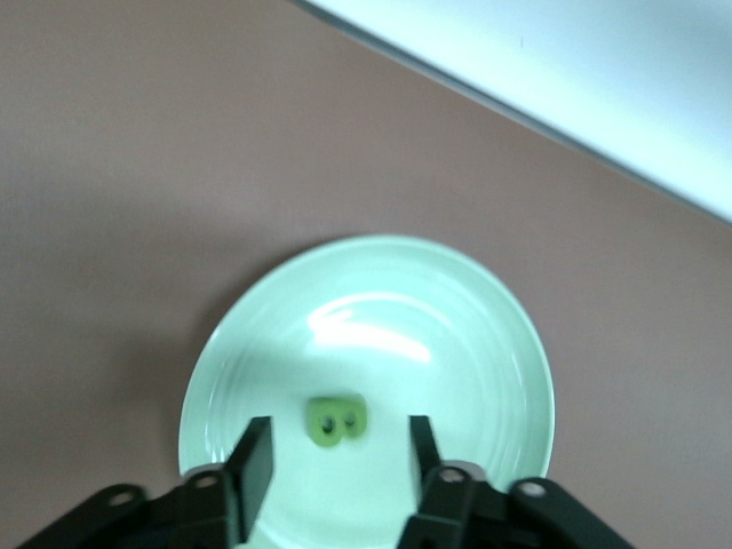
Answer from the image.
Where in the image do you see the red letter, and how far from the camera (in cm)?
I can't answer that: there isn't a red letter in the photo.

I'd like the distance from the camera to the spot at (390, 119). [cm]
about 24.6 centimetres

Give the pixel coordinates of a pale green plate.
(458, 309)

